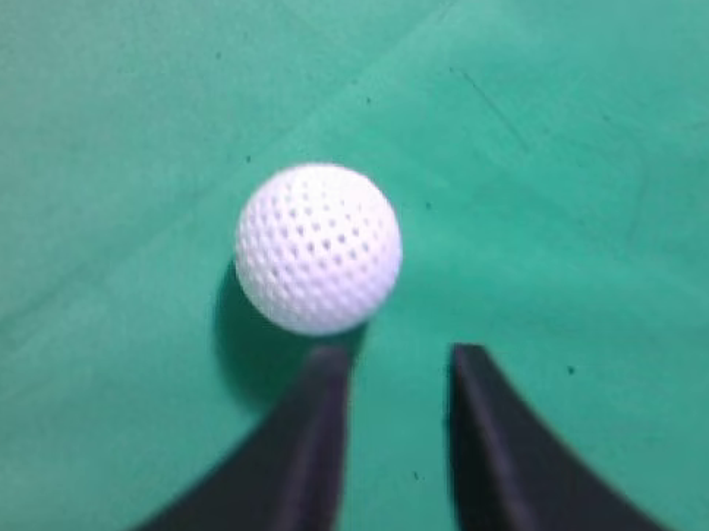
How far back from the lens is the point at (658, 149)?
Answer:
about 21.1 centimetres
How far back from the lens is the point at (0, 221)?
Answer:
about 18.0 centimetres
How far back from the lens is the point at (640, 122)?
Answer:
about 21.0 centimetres
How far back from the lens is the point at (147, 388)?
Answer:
about 18.8 centimetres
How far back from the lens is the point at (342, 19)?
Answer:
about 19.3 centimetres
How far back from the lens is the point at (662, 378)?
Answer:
about 21.4 centimetres
